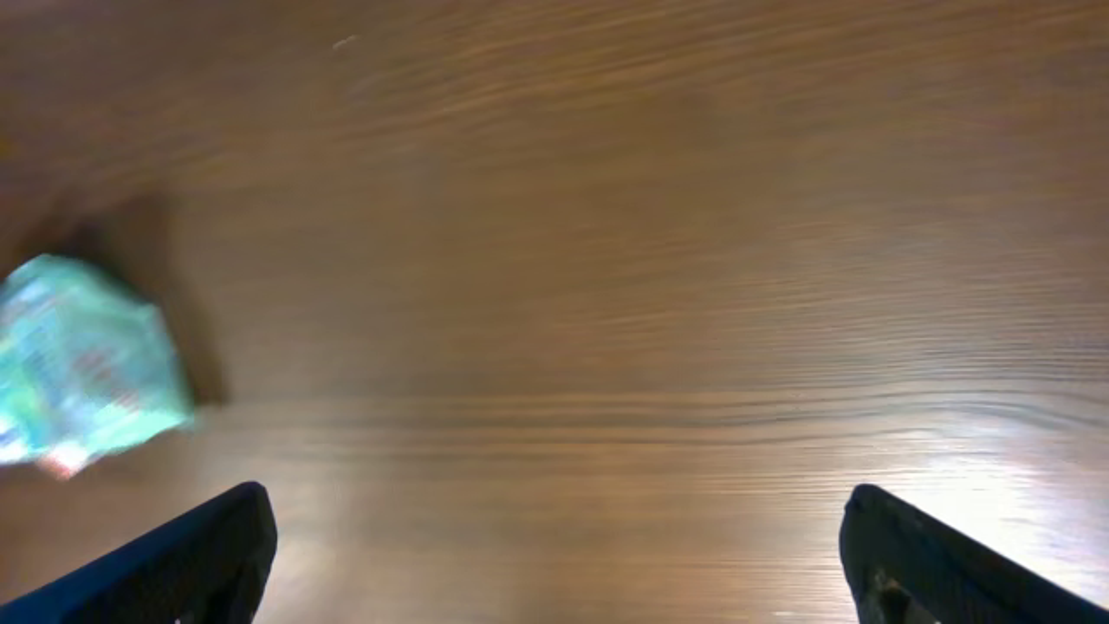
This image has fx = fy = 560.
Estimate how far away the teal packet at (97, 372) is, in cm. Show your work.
Actual size ≈ 10.9 cm
Edge pixels: (97, 271), (97, 456)
Size in pixels = 456 − 271 = 185 px
Depth = focal length × actual size / size in pixels = 560 × 10.9 / 185 = 33.0 cm
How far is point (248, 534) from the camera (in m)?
0.089
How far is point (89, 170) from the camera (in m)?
0.317
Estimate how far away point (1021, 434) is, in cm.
24.9
